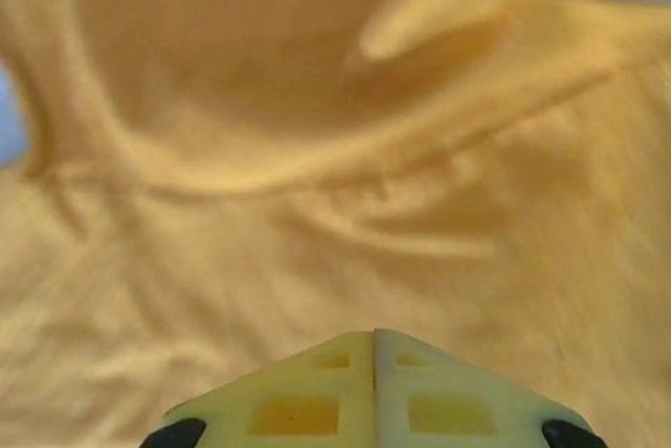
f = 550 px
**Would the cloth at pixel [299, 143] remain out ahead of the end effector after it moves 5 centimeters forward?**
Yes.

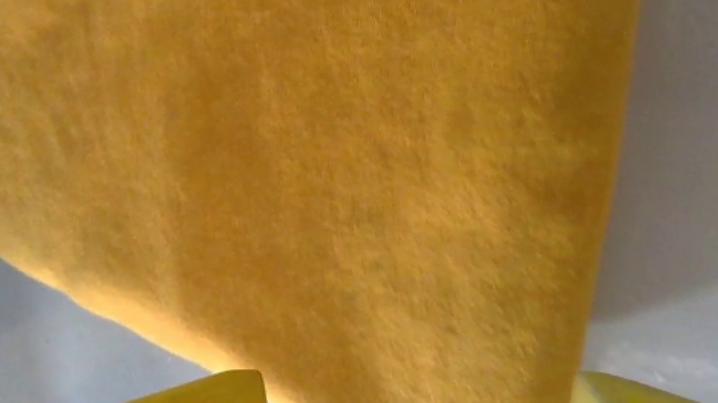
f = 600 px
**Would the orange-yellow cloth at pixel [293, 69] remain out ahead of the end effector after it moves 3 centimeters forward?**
Yes.

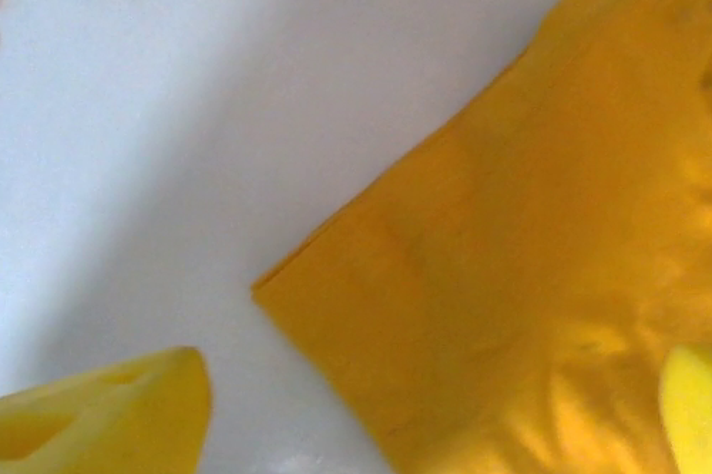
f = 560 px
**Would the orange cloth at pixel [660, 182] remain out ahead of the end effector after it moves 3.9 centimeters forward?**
Yes.

